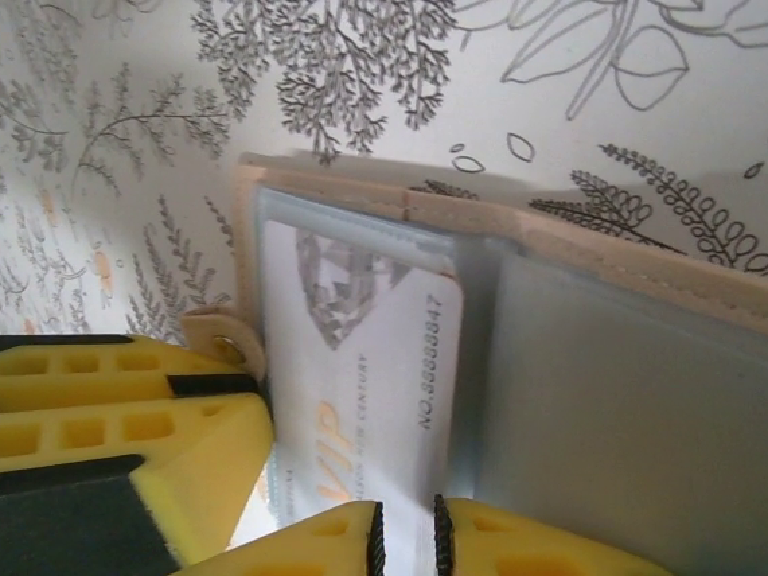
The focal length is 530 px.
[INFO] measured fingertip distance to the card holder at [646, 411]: 0.046 meters
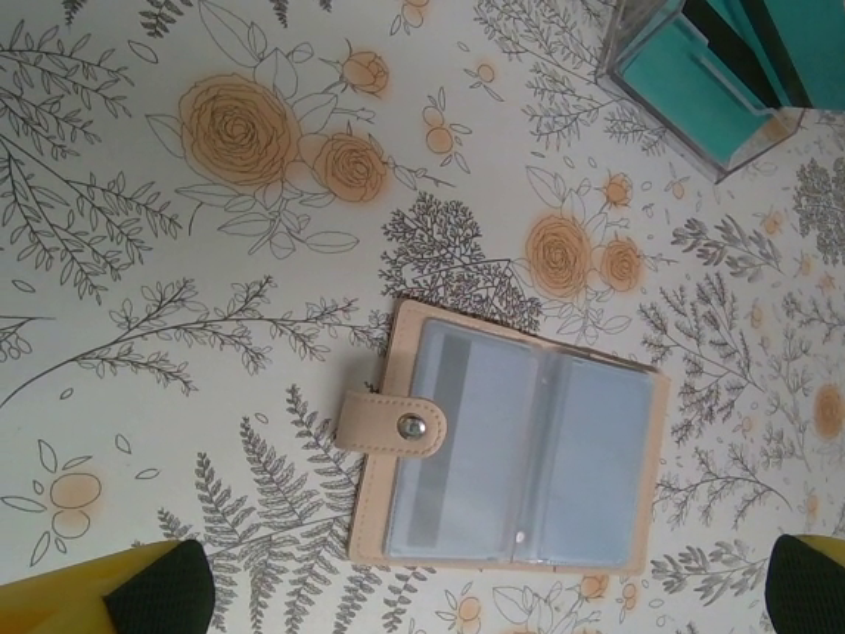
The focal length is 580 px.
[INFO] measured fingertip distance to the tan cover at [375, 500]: 0.136 meters
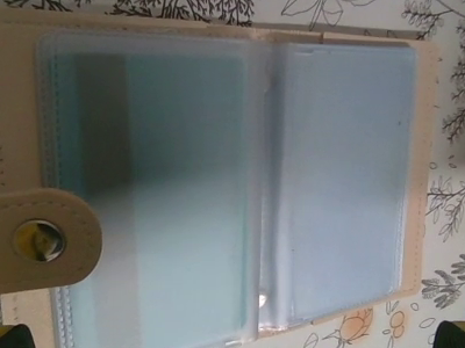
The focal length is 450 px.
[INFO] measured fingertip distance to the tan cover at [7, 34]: 0.088 meters
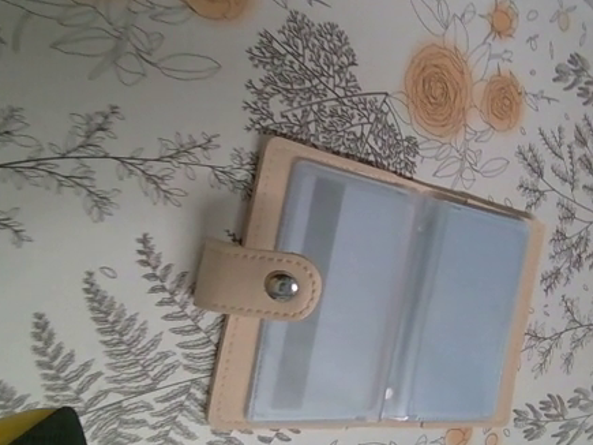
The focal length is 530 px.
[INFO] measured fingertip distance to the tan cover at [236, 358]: 0.099 meters
